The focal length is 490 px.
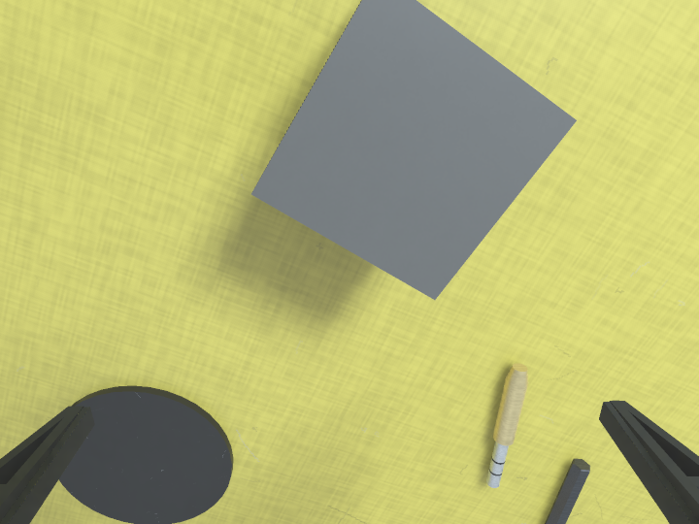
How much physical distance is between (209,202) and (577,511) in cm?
24.7

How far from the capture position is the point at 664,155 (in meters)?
0.186

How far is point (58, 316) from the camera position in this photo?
207mm

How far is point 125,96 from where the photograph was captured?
172 mm

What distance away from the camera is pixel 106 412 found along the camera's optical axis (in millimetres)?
223

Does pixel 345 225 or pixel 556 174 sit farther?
pixel 556 174

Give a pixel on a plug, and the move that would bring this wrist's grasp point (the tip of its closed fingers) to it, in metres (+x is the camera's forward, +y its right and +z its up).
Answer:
[508, 420], offset (0.119, 0.073, -0.040)

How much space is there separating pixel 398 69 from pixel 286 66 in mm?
67

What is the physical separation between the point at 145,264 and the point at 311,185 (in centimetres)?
10.4

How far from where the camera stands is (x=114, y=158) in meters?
0.181

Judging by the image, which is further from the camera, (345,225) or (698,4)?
(698,4)

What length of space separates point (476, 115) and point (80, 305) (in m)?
0.175

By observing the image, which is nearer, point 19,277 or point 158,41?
point 158,41

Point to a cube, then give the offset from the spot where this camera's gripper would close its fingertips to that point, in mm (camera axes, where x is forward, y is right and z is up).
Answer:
[410,145], offset (18, 16, 61)

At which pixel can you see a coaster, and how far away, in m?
[149, 457], 0.234 m

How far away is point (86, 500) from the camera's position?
245mm

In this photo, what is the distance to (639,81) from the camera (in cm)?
17.5

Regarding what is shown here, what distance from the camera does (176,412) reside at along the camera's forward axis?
224mm

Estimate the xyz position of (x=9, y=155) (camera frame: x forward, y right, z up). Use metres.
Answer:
(0.179, -0.124, 0.039)

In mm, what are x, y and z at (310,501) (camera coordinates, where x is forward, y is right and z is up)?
(255, -20, -124)
